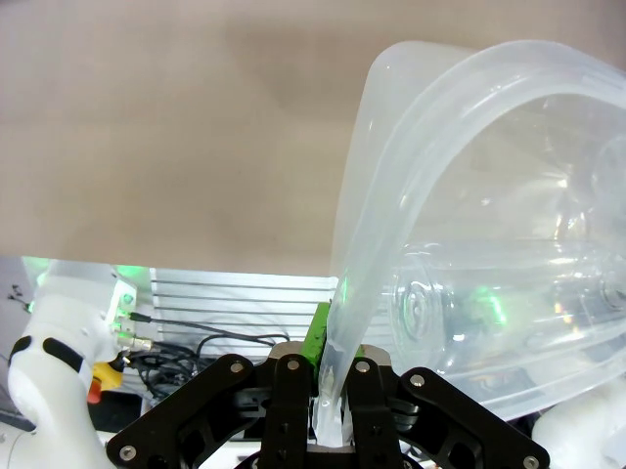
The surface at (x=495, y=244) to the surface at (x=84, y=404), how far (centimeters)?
~46.6 cm
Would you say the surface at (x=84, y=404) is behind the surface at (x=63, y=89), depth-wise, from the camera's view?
Yes
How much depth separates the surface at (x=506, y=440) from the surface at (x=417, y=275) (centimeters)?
About 16.3 cm.
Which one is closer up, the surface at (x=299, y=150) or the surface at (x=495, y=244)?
The surface at (x=495, y=244) is closer to the camera.
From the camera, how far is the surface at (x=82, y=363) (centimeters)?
The depth is 36.0 cm.
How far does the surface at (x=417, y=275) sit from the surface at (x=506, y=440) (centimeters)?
I'd say 16.7 cm.
